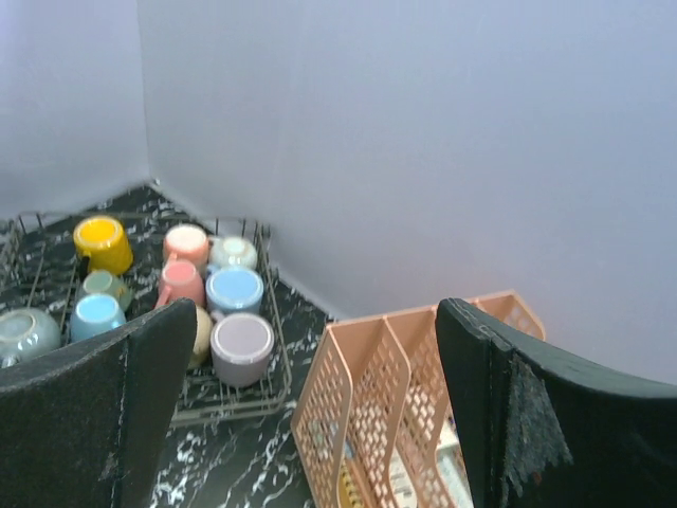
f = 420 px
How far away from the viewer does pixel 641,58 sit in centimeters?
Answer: about 46 cm
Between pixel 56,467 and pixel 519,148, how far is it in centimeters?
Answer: about 61 cm
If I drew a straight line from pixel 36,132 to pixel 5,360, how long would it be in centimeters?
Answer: about 46 cm
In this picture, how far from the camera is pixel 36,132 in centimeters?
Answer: about 79 cm
